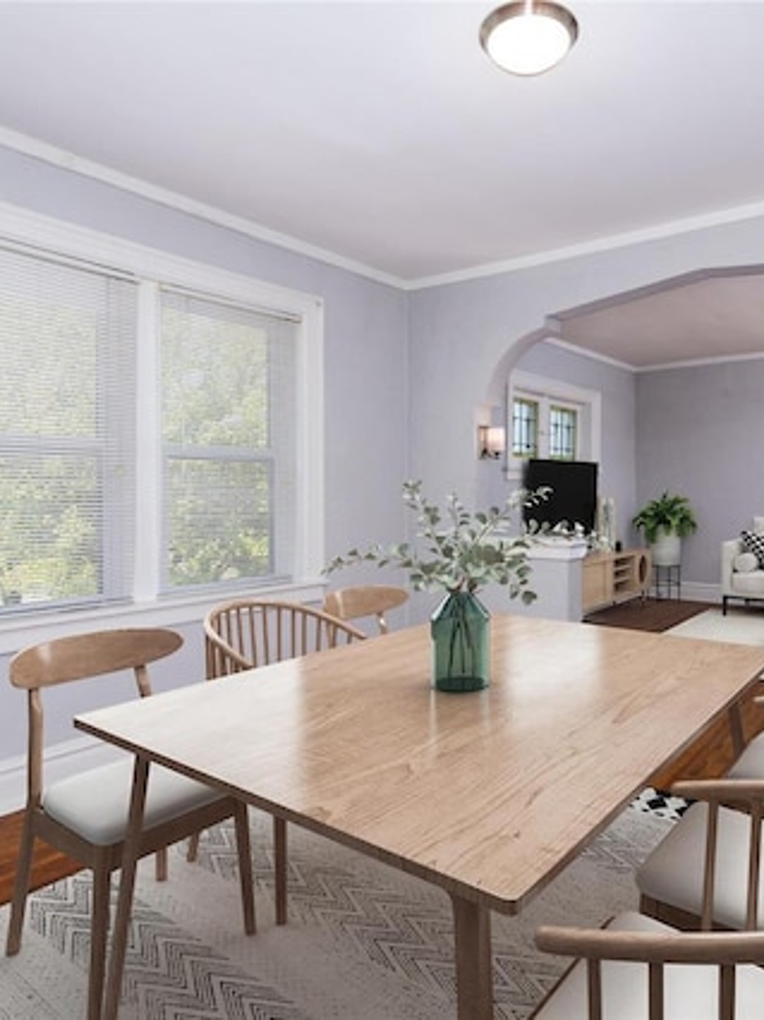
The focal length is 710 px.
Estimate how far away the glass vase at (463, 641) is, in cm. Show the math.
Endpoints: (460, 589), (460, 693)
True span: about 25.3 cm
Span in pixels = 693 - 589 = 104 px
Distance from the camera = focal length * true span / span in pixels = 710 * 25.3 / 104 = 172.7 cm
